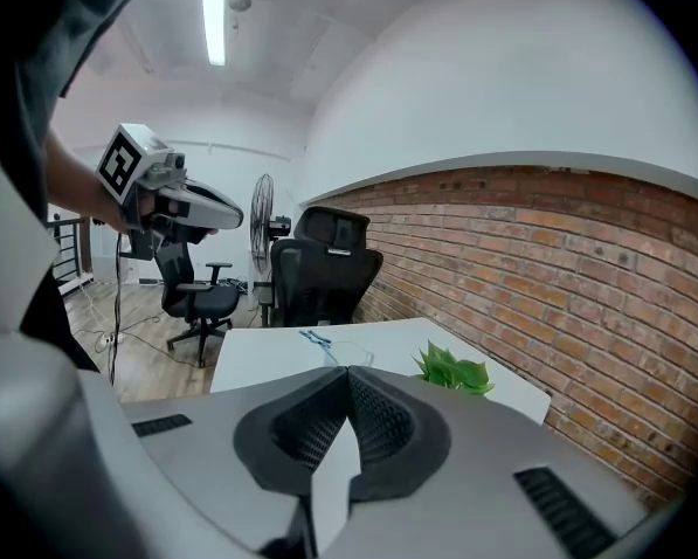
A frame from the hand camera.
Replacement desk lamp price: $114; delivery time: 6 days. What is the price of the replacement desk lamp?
$114

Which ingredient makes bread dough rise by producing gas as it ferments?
Yeast

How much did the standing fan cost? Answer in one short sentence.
I can't tell its cost from the photo.

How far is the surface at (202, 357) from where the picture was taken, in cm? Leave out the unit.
106.2

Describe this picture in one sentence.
A gripper's view of a room shows a white table with a green plant on it, black office chairs, a fan, a brick wall, and a person's hand holding another device with a black-and-white marker.

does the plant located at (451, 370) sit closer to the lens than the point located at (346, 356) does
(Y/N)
Y.

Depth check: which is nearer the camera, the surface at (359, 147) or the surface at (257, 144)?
surface at (359, 147)

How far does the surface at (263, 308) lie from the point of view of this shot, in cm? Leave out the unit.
99.5

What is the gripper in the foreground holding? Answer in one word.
Nothing

